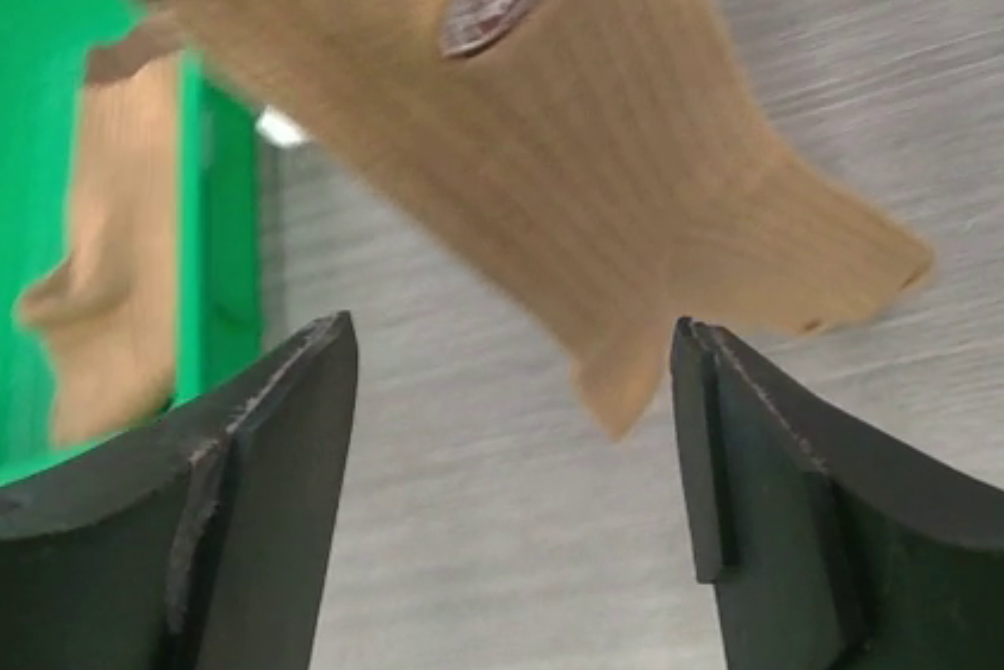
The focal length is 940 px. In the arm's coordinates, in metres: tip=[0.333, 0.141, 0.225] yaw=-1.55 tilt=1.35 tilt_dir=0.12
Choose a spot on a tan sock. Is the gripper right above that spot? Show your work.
Tan sock: at (103, 311)
Where the gripper would land: (760, 536)
Offset right in the picture ≈ -0.295 m
Offset up in the picture ≈ 0.114 m
Picture right, in the arm's axes = (cos(yaw), sin(yaw)) = (cos(-1.55), sin(-1.55)) = (0.021, -1.000)
Picture up, in the arm's axes = (-sin(yaw), cos(yaw)) = (1.000, 0.021)
Move = offset right × picture right + offset up × picture up = -0.295 × (0.021, -1.000) + 0.114 × (1.000, 0.021) = (0.108, 0.297) m
Target = tip + move = (0.333, 0.141) + (0.108, 0.297) = (0.441, 0.438) m
Length of the move = √(0.108² + 0.297²) = 0.316 m
Lined up (within 0.02 m)? 0.316 ≥ 0.02, so no
